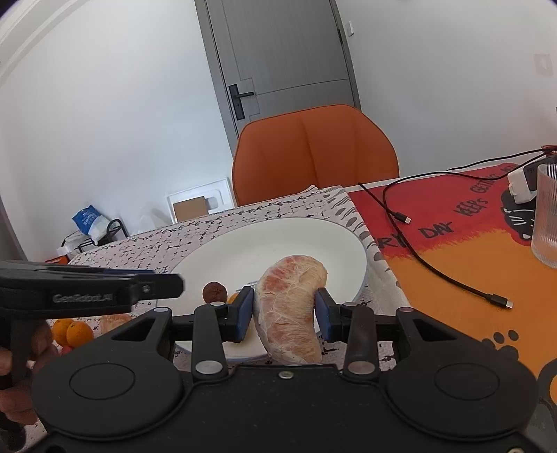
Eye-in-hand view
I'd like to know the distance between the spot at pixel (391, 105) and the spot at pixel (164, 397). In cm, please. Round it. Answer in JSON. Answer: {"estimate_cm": 138}
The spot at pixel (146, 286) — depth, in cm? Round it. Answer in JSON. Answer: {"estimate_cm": 14}
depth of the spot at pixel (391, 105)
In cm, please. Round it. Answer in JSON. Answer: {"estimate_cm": 112}
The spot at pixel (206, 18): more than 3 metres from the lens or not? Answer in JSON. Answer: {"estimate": false}
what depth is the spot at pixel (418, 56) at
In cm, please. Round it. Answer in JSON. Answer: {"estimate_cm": 74}
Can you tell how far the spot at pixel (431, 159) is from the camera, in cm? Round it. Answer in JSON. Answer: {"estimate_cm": 93}
